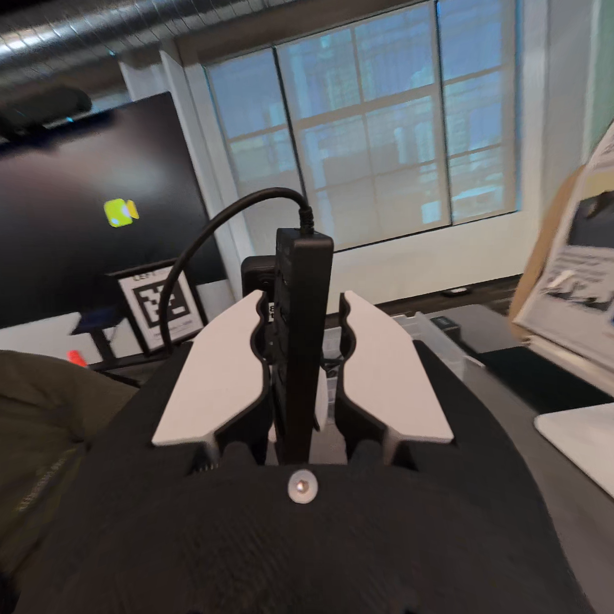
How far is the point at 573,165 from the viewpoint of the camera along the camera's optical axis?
2365 mm

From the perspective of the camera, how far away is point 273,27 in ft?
7.734

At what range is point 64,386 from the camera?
1.195 feet

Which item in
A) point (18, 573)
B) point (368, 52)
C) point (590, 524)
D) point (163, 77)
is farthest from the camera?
point (368, 52)

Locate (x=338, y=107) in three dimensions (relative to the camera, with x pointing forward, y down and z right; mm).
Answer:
(2603, -2018, 318)

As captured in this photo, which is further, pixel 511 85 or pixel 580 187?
pixel 511 85

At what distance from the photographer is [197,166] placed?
2387mm

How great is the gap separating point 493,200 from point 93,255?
3.660 metres

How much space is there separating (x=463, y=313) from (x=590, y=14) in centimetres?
314.1

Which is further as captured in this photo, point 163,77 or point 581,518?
point 163,77

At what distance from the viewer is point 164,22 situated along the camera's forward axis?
1.861m

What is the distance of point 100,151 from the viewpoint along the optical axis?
1.358 m

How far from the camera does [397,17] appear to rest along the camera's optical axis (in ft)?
7.827

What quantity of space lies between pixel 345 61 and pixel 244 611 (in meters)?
3.465

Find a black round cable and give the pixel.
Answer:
[205,232]

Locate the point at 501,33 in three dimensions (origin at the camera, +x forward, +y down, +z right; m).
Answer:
(2.416, -2.569, 1.828)

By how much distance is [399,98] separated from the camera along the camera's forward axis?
101.41 inches

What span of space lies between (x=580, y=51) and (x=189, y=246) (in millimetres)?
3688
